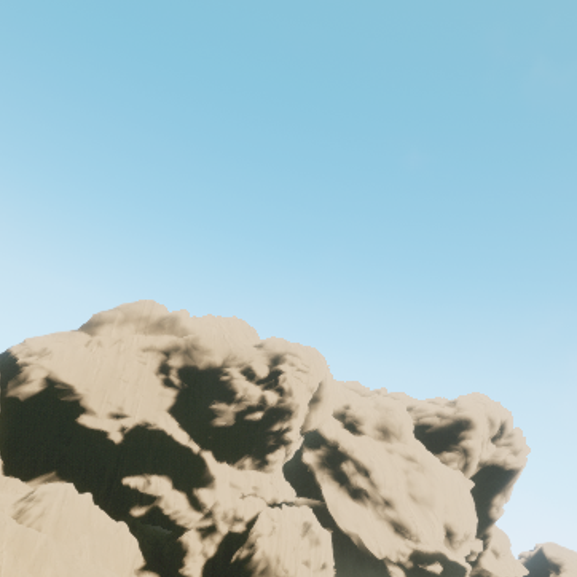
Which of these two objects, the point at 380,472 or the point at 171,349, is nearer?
the point at 171,349

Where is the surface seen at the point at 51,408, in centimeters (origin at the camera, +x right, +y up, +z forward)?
(-2643, -1381, 5449)

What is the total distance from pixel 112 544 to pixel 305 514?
99.4 ft

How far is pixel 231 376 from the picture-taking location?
6317 centimetres

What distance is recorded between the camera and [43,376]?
5486 centimetres

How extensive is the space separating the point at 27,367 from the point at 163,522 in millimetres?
22835

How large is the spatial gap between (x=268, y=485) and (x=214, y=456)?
7.10 meters

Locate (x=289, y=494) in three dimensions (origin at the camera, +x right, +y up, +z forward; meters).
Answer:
(-0.02, -24.63, 57.80)

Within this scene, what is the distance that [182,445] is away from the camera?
5611 centimetres

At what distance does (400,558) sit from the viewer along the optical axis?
63.5 metres

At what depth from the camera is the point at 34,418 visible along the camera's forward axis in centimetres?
5385

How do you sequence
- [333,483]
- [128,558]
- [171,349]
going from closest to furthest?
1. [128,558]
2. [171,349]
3. [333,483]

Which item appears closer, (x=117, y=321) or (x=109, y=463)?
(x=109, y=463)

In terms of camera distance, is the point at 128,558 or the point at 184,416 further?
the point at 184,416

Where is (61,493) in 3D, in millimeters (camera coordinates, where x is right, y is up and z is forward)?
(-19525, -17851, 41364)

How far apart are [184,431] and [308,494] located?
29.6m

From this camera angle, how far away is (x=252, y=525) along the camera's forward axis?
52.1 m

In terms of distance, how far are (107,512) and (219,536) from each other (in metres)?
12.1

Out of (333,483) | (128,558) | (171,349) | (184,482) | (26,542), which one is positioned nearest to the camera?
(26,542)

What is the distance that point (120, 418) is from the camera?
2233 inches

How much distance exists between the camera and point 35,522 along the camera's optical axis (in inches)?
1482

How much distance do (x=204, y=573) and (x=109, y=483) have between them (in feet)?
46.3

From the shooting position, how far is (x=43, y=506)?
39.3m
